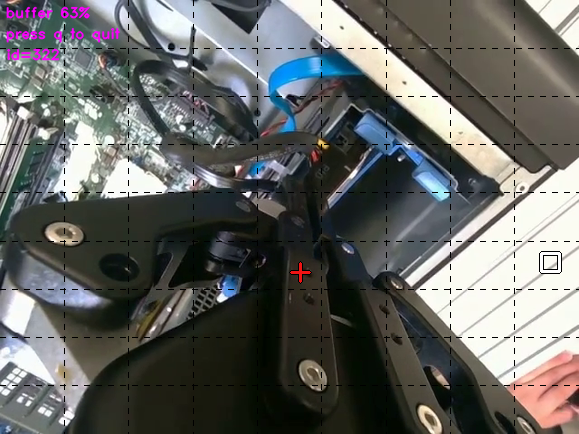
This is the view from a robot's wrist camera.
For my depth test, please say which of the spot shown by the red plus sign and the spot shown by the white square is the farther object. spot shown by the white square
